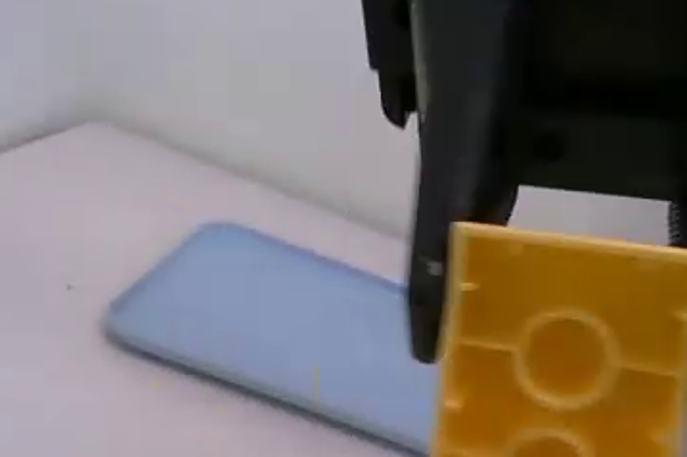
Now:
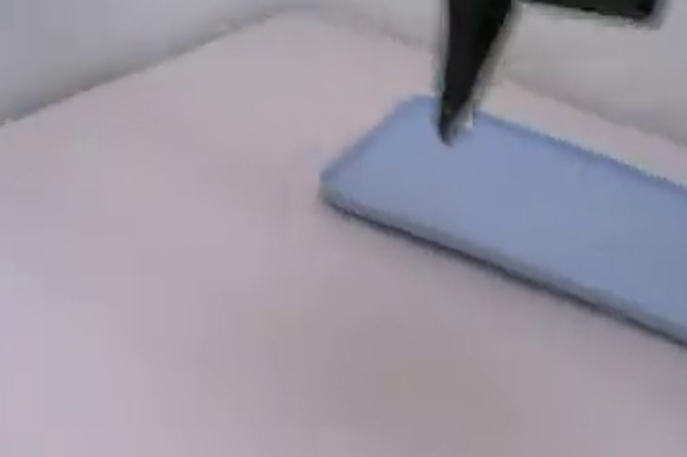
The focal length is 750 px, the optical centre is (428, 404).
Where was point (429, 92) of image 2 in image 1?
[227, 216]
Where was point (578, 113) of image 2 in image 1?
[374, 239]
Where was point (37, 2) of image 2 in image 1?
out of view
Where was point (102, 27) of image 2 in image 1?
out of view
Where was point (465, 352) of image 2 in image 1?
out of view
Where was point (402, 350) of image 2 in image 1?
out of view
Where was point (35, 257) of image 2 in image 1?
out of view
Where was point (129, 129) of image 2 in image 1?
out of view
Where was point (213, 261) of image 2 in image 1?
out of view
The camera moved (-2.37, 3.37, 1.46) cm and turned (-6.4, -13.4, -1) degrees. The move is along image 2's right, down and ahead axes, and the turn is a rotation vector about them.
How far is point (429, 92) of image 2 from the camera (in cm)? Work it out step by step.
In image 1: (227, 216)
Lens distortion: small
With the camera's turn undone = (227, 216) rotated by (6.4, 13.4, 1) degrees = (407, 130)
Parallax in y = 130 − 92 = 38 px
Pixels from centre = 130 − 404 = -274 px
Depth = (focal length × move down − pixels from centre × move ahead) / parallax = (750 × 3.37 − (-274) × 1.46) / 38 = (2527.5 − (-400.04)) / 38 = 2927.54 / 38 = 77.0 cm
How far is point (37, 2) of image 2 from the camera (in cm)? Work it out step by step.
In image 1: out of view, so can't triangulate
Depth ≈ 50.7 cm
